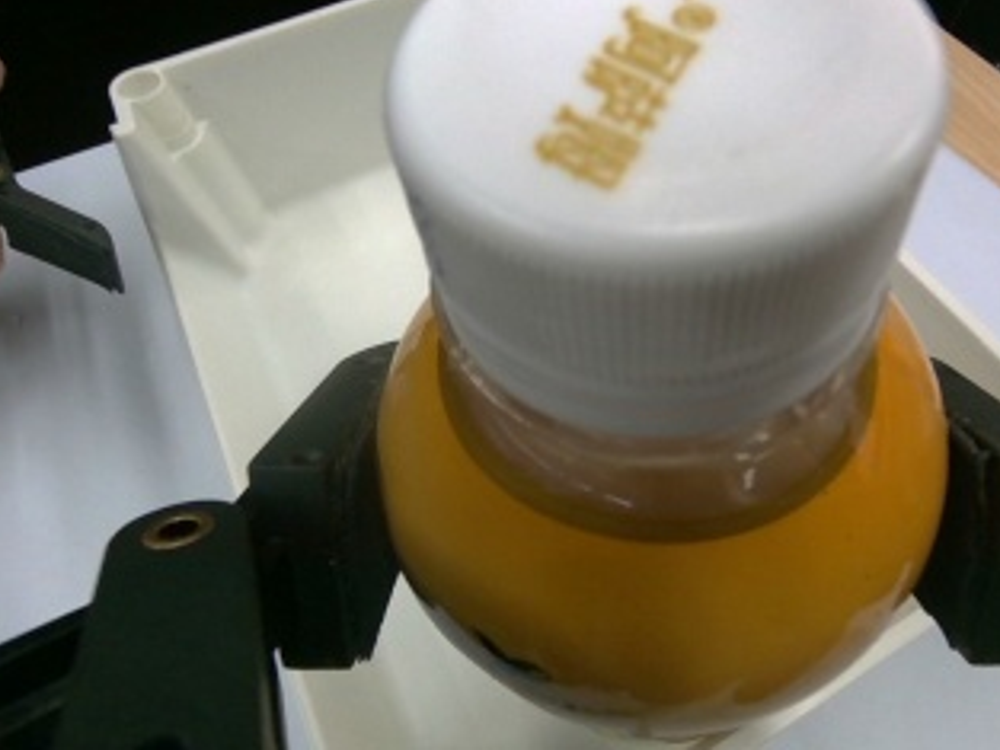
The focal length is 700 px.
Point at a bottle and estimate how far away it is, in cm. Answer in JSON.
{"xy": [659, 445], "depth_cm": 5.7}
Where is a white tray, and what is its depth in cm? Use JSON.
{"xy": [247, 132], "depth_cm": 28.4}
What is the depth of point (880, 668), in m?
0.22
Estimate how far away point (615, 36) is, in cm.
4.8
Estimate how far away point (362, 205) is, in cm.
32.0
